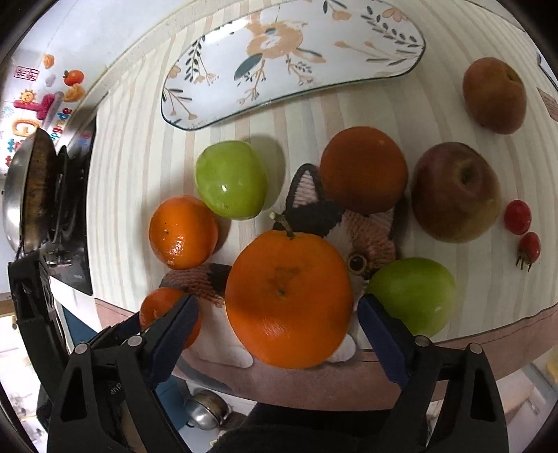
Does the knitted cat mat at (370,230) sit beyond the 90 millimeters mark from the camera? yes
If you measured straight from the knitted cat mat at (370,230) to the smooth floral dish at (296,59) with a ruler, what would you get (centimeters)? 16.8
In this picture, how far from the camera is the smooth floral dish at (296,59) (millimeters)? 150
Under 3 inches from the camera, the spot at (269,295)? no
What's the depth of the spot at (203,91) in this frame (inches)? 7.3
